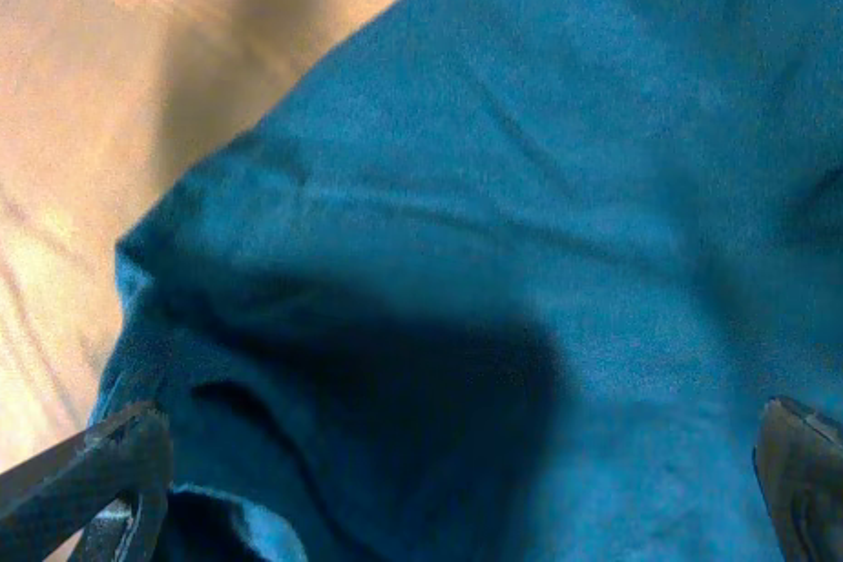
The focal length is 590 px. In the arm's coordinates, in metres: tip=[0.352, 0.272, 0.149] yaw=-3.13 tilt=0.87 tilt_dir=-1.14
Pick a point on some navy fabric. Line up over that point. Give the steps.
Navy fabric: pixel (575, 218)
Where the gripper would land: (635, 446)
Error right in the image ~ -0.016 m
Error up in the image ~ 0.092 m
Image right, in the arm's axes = (cos(yaw), sin(yaw)) = (cos(-3.13), sin(-3.13)) = (-1.000, -0.012)
Image up, in the arm's axes = (-sin(yaw), cos(yaw)) = (0.012, -1.000)
Move = error right * image right + error up * image up = -0.016 * (-1.000, -0.012) + 0.092 * (0.012, -1.000) = (0.017, -0.092) m
Goal = tip + move = (0.352, 0.272) + (0.017, -0.092) = (0.369, 0.180) m
Length of the move = sqrt(0.017**2 + (-0.092)**2) = 0.094 m
Lined up already (within 0.02 m)? 0.094 >= 0.02, so no
